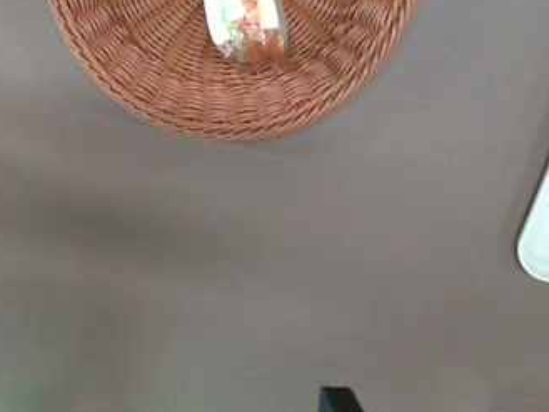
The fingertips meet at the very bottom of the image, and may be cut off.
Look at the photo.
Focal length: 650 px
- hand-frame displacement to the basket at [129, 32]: 3 centimeters to the left, then 12 centimeters up, then 42 centimeters forward
